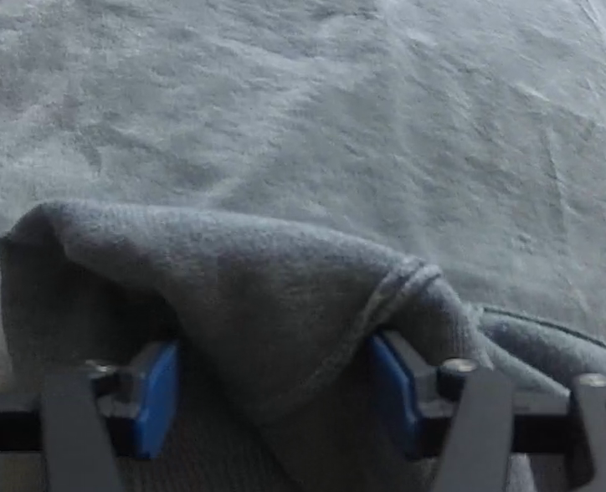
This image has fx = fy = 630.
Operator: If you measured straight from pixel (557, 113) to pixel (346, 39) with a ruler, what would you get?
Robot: Estimated: 119 mm.
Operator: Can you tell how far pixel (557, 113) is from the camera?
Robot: About 303 mm.
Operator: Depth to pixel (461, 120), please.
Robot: It's 278 mm away.
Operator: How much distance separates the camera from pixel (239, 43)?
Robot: Somewhere near 264 mm.
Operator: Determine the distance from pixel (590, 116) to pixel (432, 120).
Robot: It comes to 108 mm.
